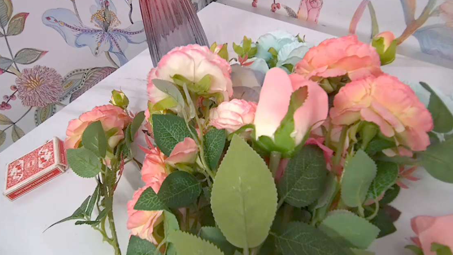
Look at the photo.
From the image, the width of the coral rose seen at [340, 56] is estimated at 36 millimeters.
